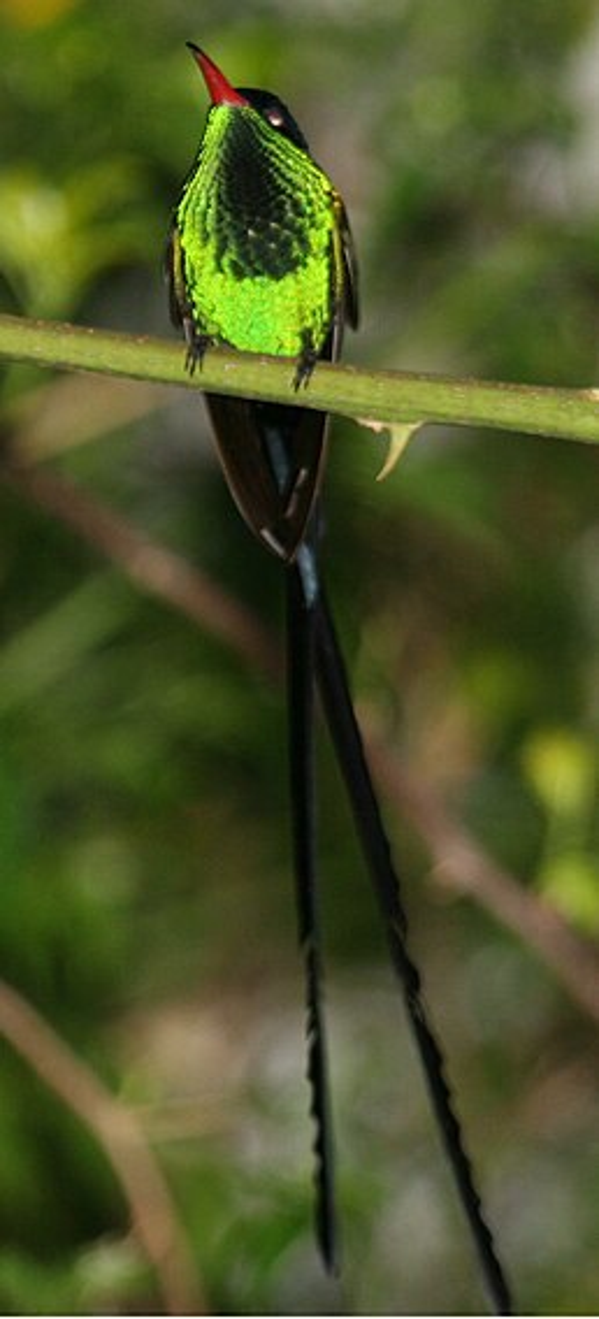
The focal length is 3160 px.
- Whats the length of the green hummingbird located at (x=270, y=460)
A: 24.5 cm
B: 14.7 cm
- A
